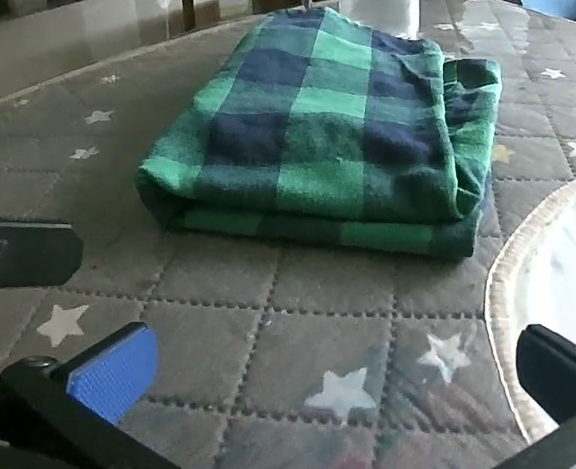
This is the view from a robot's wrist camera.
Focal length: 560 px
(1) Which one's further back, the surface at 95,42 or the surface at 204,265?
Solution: For the surface at 95,42 versus the surface at 204,265, the deeper object is the surface at 95,42.
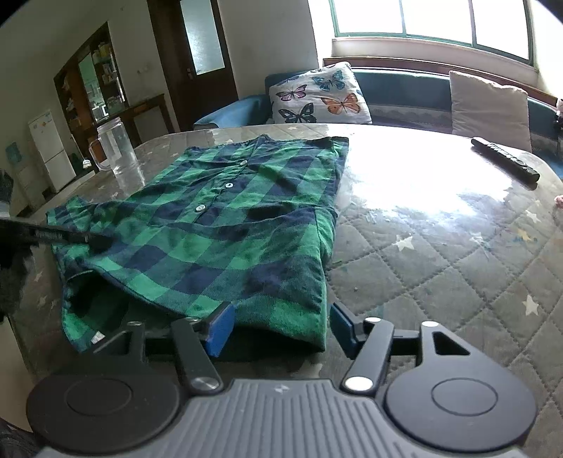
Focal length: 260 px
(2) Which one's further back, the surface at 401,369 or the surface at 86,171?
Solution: For the surface at 401,369 versus the surface at 86,171, the deeper object is the surface at 86,171.
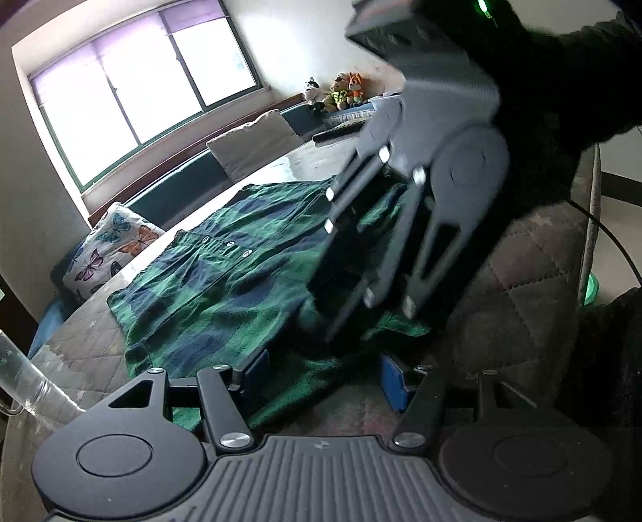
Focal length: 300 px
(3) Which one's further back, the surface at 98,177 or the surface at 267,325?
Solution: For the surface at 98,177 versus the surface at 267,325, the deeper object is the surface at 98,177.
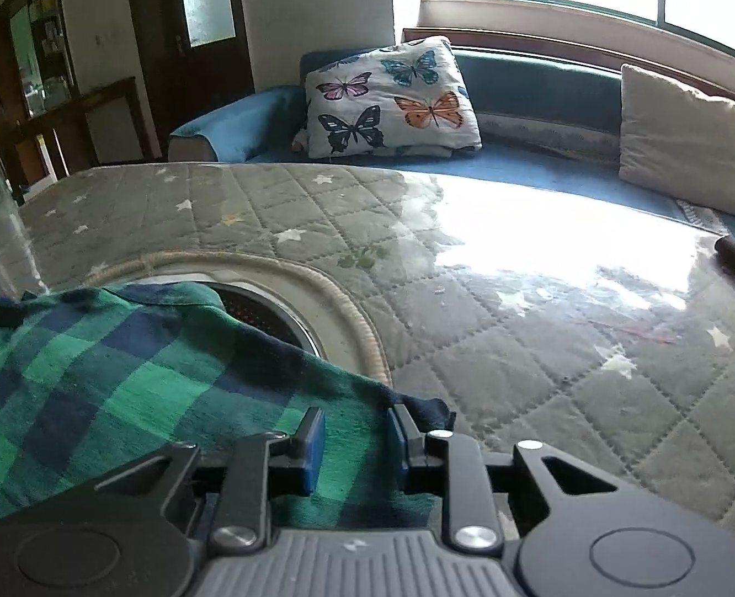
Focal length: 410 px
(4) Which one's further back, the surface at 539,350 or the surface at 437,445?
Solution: For the surface at 539,350 versus the surface at 437,445, the deeper object is the surface at 539,350.
